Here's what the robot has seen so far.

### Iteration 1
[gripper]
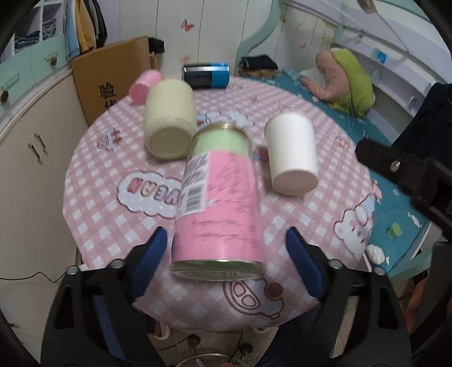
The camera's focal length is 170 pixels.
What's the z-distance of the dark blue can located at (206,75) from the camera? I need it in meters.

0.344 m


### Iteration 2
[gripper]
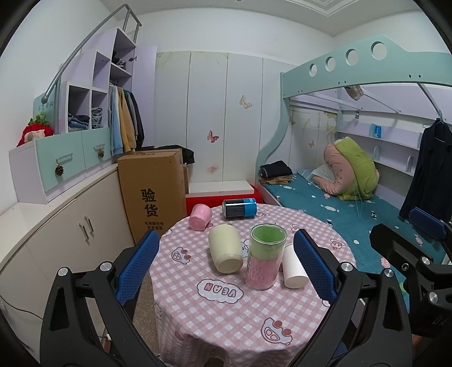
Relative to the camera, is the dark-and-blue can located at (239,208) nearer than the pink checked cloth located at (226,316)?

no

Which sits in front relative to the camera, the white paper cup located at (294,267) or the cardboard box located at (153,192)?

the white paper cup

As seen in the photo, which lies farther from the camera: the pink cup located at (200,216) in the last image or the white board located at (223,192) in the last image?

the white board

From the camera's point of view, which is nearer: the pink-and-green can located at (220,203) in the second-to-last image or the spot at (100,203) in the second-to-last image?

the pink-and-green can located at (220,203) in the second-to-last image

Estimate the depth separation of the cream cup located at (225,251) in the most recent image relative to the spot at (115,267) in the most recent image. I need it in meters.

0.283 m

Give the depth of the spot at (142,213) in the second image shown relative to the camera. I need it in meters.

1.174 m

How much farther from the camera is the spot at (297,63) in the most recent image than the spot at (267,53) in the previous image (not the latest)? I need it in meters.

0.240 m

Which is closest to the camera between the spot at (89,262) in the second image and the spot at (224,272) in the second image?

the spot at (224,272) in the second image

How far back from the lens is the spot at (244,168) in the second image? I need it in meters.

1.960 m

